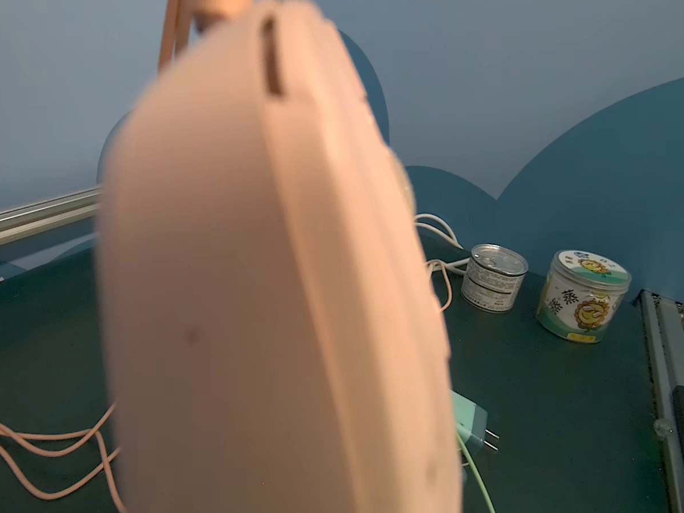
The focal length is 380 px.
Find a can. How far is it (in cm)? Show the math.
Pixel: (492, 278)
Endpoints: (481, 308), (504, 248)
Size in the image = √((504 − 481)² + (308 − 248)²) = 64 px
True size ≈ 8.6 cm
Distance = focal length × true size / size in the image = 380 × 8.6 / 64 = 51.1 cm
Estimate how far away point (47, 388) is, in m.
0.347
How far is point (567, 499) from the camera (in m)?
0.315
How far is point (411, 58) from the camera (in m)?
0.654
